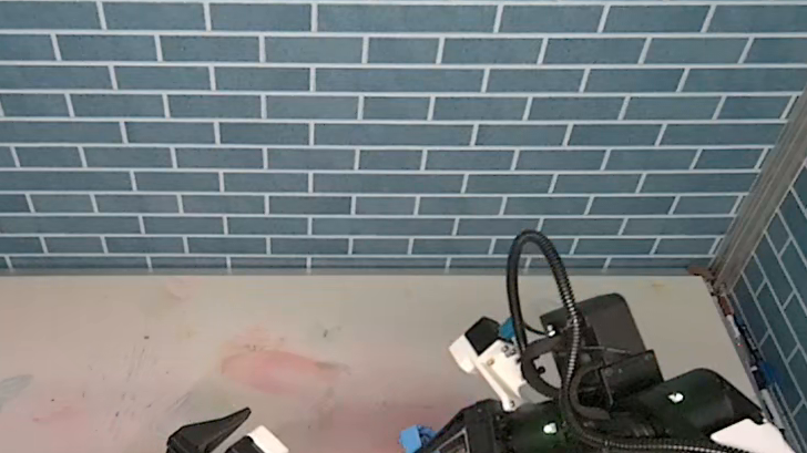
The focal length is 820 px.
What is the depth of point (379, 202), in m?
1.162
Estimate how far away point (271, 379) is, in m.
1.112
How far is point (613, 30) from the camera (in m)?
0.971
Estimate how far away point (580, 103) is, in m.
1.047
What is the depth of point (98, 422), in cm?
106.5
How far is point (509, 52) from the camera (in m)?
0.991
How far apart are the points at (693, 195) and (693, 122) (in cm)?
13.4
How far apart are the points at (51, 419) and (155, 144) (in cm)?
38.9
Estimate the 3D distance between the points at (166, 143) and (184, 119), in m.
0.050
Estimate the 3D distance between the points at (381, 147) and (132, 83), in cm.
33.4
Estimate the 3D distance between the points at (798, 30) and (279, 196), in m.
0.675
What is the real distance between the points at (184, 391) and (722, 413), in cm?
70.3
